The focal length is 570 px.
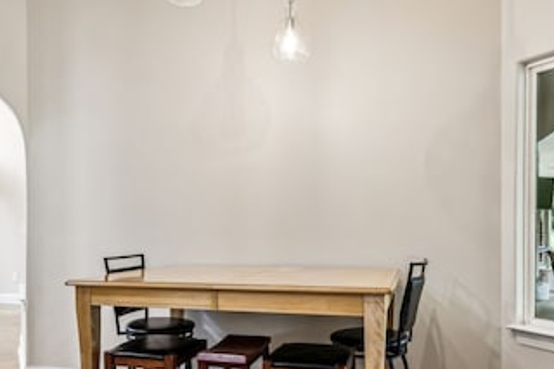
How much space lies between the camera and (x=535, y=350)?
3105 mm

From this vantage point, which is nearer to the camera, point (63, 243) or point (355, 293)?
point (355, 293)

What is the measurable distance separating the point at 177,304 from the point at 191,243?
4.36ft

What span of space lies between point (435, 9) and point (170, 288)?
2294mm

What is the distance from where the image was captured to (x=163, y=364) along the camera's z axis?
2515mm

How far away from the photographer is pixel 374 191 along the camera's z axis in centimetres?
354

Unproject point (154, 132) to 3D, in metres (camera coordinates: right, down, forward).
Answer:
(-0.84, -0.35, 3.97)

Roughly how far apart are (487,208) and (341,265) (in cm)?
92

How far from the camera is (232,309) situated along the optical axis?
97.2 inches

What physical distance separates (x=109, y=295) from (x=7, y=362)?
2.87 meters

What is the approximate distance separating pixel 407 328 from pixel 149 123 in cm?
225

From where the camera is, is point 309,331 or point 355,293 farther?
point 309,331

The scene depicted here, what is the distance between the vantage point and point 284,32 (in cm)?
308

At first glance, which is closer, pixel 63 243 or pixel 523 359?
pixel 523 359

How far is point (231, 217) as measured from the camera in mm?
3780

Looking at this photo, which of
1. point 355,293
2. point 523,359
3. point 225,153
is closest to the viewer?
point 355,293

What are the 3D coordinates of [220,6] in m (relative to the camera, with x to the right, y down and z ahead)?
(-0.37, -1.17, 3.90)

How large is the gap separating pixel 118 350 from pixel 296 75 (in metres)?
2.04

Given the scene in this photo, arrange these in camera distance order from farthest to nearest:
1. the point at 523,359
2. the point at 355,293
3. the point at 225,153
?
the point at 225,153, the point at 523,359, the point at 355,293

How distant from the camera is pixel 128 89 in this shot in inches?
159

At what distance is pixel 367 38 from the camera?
362 cm

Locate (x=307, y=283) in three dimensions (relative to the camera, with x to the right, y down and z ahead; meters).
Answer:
(0.13, 0.43, 2.47)

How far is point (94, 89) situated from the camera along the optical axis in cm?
408
